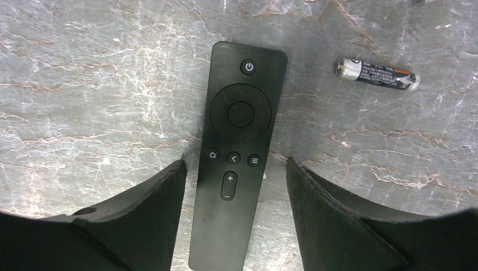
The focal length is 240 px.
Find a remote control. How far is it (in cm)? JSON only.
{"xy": [248, 67], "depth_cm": 11.9}
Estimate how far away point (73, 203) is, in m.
0.165
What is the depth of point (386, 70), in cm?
12.5
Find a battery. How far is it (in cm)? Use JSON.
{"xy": [354, 70], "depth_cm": 12.4}
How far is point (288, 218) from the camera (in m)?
0.167
